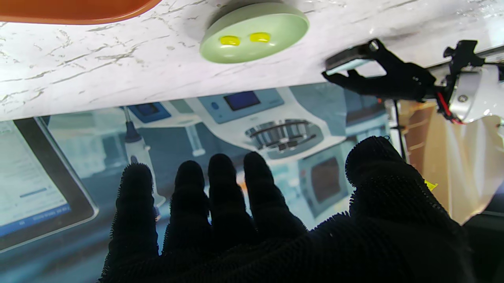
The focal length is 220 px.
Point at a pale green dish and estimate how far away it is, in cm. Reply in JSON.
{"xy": [228, 43], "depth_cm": 21.3}
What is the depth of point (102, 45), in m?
0.183
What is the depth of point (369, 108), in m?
1.102
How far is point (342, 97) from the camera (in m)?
1.017
